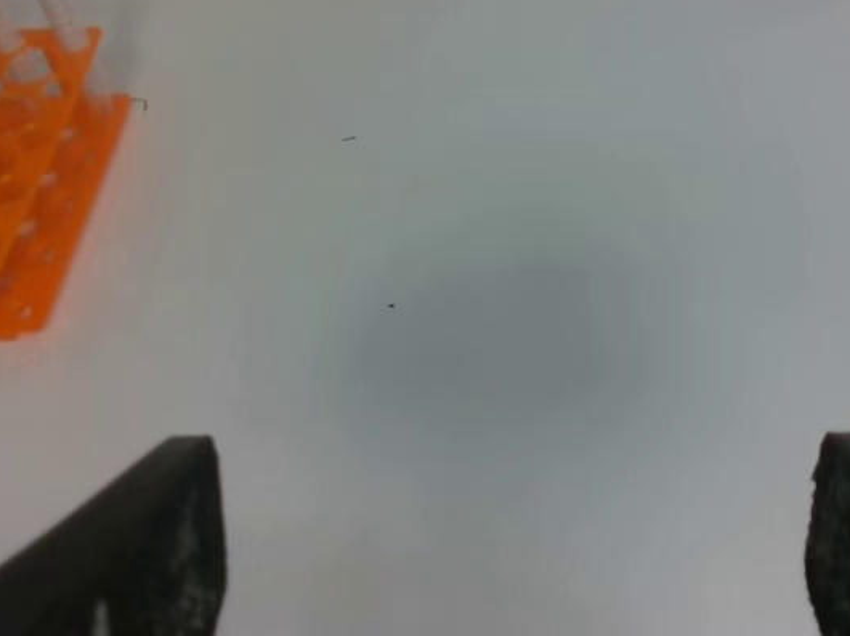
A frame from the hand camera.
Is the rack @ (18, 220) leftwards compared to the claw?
yes
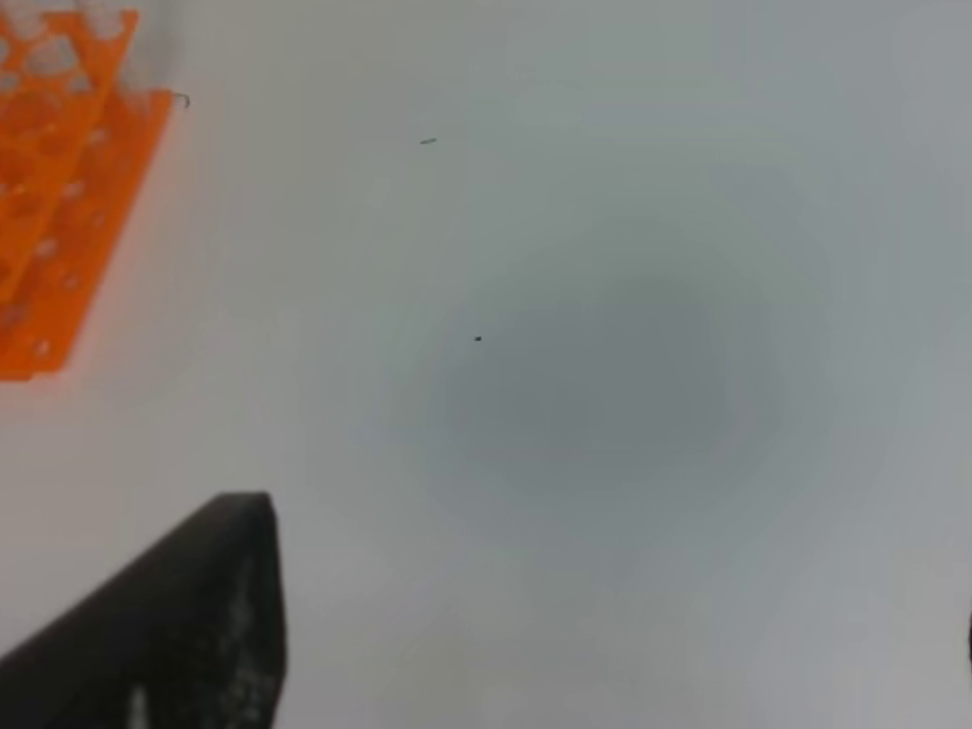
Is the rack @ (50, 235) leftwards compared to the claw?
yes
